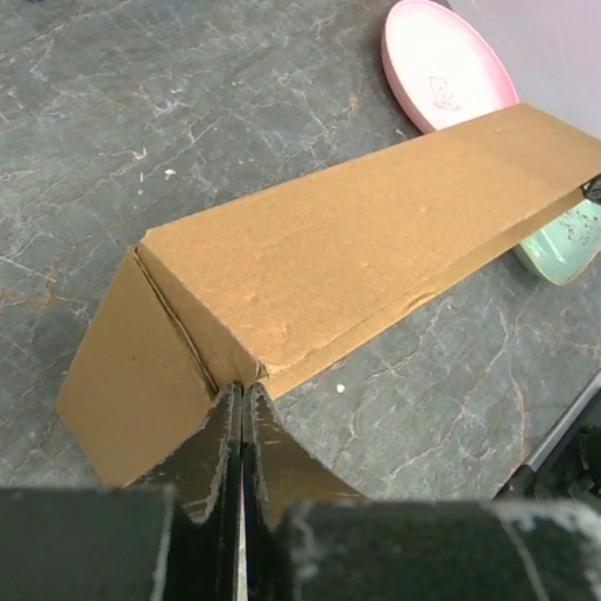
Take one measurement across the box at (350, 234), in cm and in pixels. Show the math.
Physical span ≈ 30.8 cm
Endpoints: (58, 404), (552, 117)
Apparent span = √((552 - 58)² + (404 - 117)²) = 571 px
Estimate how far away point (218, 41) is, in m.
0.454
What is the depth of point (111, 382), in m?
0.220
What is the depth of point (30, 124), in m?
0.349
